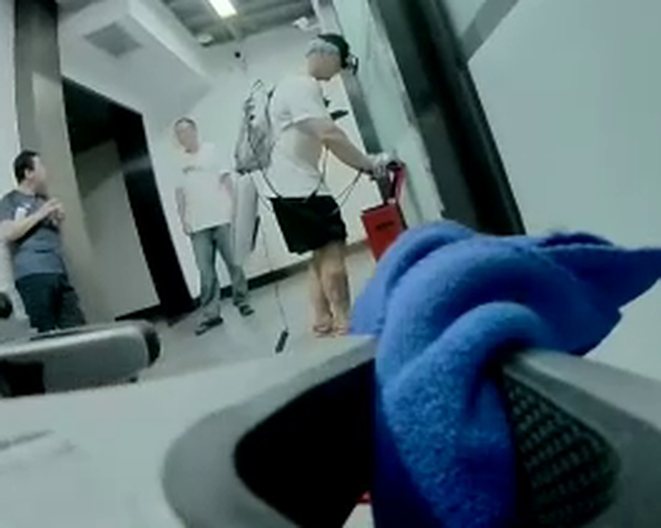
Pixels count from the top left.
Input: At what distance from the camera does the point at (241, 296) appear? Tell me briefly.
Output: Measured from the camera, the point at (241, 296) is 3.586 m away.
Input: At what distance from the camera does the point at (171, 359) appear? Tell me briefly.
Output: Measured from the camera, the point at (171, 359) is 2.898 m away.
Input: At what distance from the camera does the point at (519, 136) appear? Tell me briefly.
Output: Measured from the camera, the point at (519, 136) is 0.492 m away.
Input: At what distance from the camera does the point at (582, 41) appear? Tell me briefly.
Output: Measured from the camera, the point at (582, 41) is 0.272 m away.
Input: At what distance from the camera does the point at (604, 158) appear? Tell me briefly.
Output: Measured from the camera, the point at (604, 158) is 0.319 m away.
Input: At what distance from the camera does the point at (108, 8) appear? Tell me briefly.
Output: Measured from the camera, the point at (108, 8) is 2.714 m away.
